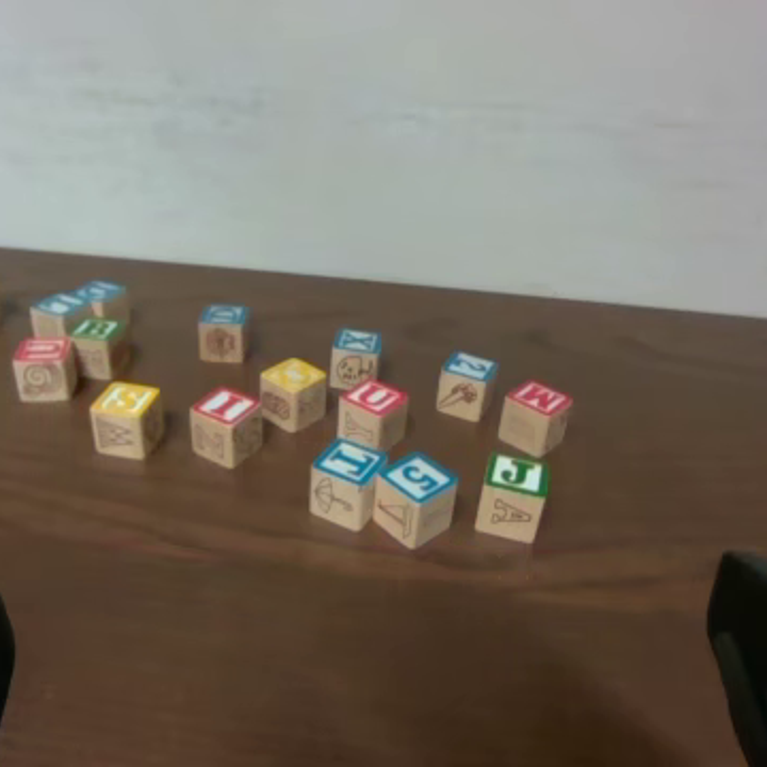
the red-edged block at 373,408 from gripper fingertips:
29.8 cm
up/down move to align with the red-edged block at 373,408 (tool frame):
10.5 cm down
